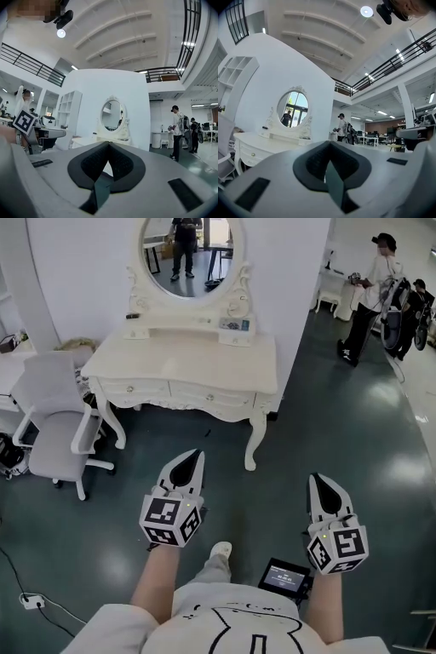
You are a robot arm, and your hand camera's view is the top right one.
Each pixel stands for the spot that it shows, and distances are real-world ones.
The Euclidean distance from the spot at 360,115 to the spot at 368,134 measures 2.07m.
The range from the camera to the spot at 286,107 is 0.89m.
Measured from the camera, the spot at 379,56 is 2.83m away.
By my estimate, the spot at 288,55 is 1.07m from the camera.
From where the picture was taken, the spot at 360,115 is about 4.99m away.
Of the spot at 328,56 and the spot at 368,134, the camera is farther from the spot at 368,134.
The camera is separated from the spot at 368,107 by 3.93m.
